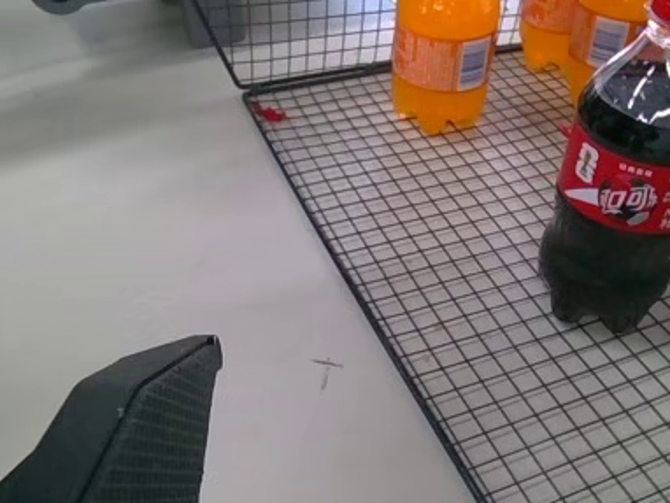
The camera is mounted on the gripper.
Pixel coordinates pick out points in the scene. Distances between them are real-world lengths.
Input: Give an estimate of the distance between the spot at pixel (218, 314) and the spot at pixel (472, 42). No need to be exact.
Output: 210mm
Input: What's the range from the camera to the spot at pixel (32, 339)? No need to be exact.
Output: 314mm
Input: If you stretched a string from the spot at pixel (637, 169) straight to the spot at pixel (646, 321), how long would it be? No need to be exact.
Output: 98mm
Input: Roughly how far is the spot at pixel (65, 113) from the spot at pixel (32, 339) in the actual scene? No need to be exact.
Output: 196mm
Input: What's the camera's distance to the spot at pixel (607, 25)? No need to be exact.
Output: 412mm
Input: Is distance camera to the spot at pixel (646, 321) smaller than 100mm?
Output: no
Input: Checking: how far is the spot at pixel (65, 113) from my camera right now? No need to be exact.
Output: 460mm
